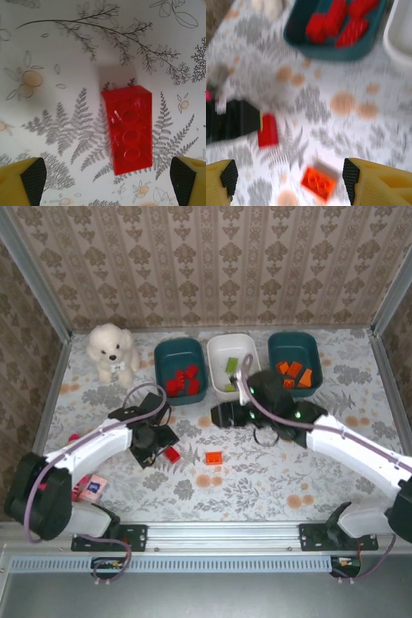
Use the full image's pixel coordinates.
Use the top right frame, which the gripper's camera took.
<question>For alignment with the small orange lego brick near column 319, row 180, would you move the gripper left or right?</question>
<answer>right</answer>
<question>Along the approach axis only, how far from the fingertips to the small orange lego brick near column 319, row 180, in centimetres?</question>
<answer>10.7</answer>
